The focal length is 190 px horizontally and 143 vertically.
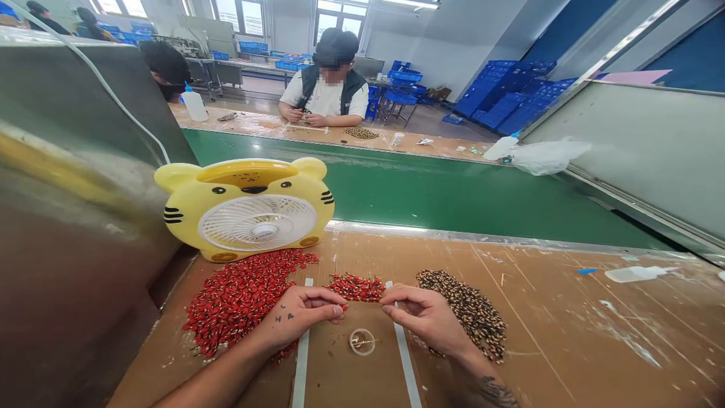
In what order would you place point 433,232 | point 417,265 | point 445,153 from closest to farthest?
point 417,265 < point 433,232 < point 445,153

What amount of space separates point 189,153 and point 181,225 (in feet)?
0.52

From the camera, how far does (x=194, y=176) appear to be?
0.18m

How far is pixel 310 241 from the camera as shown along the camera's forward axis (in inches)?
15.79

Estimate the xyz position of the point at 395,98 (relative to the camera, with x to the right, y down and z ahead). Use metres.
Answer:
(0.500, -2.222, 3.105)

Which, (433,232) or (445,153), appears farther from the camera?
(445,153)

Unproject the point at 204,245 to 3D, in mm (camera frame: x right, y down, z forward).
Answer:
(-267, 95, 274)

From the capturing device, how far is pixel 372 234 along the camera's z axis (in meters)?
0.51

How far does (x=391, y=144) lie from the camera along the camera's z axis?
3.474ft

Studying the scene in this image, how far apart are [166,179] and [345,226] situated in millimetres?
398

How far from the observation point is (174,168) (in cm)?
17.3

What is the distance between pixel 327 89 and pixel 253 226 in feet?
4.11

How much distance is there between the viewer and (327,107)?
114.8 centimetres

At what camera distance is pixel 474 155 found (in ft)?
3.95

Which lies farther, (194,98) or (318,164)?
(194,98)

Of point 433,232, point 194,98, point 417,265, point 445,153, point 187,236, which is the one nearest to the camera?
point 187,236

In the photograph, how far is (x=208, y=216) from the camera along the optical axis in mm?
222

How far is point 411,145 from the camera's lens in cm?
110.4

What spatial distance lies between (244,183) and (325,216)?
16.7cm

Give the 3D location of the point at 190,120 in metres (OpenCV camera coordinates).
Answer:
(-0.840, -0.543, 0.763)

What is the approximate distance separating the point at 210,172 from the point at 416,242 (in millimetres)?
501

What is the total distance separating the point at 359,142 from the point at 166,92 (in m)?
1.41

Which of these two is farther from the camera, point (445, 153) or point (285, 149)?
point (445, 153)
